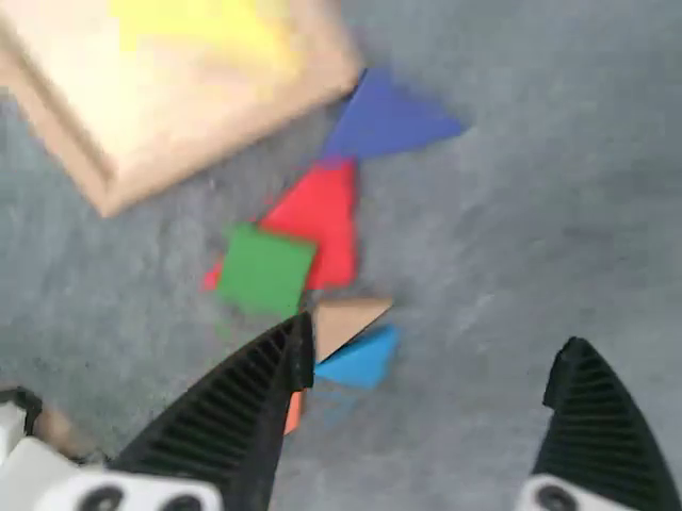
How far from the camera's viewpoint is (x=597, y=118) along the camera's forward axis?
209 mm

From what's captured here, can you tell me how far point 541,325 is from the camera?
0.243m

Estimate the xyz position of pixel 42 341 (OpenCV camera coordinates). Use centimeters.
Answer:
(-14.7, 4.1, 22.9)

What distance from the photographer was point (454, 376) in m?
0.251

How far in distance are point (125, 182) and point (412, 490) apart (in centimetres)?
22.5

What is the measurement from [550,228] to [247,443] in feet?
0.605

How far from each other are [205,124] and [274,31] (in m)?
0.046

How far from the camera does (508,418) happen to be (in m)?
0.263

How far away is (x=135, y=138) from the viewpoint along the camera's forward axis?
0.640ft

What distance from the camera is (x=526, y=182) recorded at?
8.50 inches

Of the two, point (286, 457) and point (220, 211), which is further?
point (286, 457)

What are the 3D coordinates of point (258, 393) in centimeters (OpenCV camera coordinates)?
(-1.9, 2.7, 9.6)

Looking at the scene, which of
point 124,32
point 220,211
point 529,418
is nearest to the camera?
point 124,32

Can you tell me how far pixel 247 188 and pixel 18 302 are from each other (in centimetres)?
12.0

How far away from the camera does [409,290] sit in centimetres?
23.1

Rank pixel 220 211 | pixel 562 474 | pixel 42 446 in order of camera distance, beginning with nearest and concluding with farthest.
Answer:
1. pixel 562 474
2. pixel 220 211
3. pixel 42 446

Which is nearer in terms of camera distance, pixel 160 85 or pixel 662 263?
pixel 160 85

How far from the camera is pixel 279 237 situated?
20.4cm

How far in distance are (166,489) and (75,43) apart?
178 mm

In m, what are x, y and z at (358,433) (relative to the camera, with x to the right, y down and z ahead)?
(0.004, 0.097, 0.261)

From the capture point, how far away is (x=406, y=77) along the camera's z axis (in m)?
0.197

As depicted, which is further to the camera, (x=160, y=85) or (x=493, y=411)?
(x=493, y=411)

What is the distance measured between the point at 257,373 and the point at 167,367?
0.158 meters
